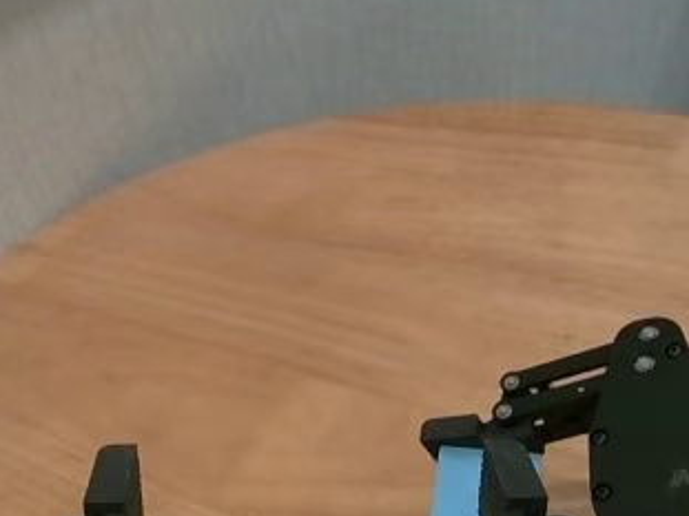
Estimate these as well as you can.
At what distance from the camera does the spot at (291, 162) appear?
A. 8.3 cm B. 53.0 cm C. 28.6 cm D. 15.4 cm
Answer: B
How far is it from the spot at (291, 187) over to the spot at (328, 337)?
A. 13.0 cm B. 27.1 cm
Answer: A
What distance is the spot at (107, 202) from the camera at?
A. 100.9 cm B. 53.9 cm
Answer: B
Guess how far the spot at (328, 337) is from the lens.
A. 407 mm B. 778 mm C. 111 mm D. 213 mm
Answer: A
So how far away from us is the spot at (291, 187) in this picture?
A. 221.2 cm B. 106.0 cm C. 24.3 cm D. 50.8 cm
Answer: D
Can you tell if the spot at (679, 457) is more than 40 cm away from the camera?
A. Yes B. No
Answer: B
